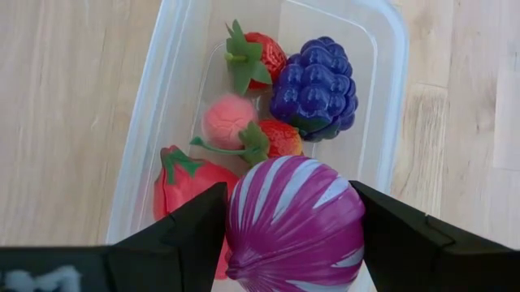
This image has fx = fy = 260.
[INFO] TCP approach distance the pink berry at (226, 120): 3.8 centimetres
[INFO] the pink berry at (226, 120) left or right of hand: left
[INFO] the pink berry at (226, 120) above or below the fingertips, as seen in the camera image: above
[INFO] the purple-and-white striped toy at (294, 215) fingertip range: 3.0 centimetres
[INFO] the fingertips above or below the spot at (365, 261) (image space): above
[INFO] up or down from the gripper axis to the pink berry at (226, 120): up
